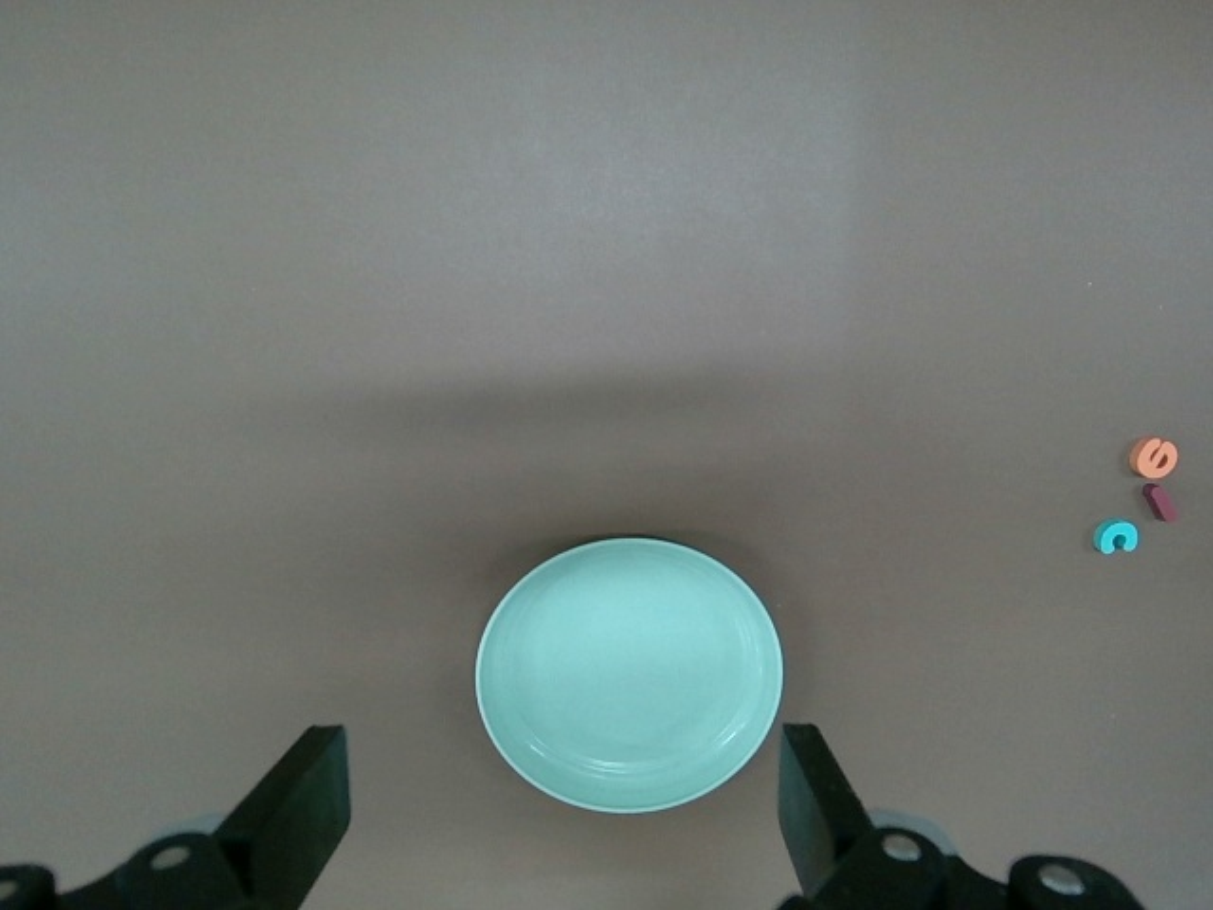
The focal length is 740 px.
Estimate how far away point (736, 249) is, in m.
0.433
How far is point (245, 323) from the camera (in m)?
0.438
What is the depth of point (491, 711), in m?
0.478
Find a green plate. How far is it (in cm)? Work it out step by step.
Location: (630, 664)
Edge pixels: (476, 675), (781, 675)
Apparent size = 781 − 476 = 305 px
Physical size ≈ 19.6 cm
Depth = focal length × physical size / apparent size = 740 × 19.6 / 305 = 47.6 cm
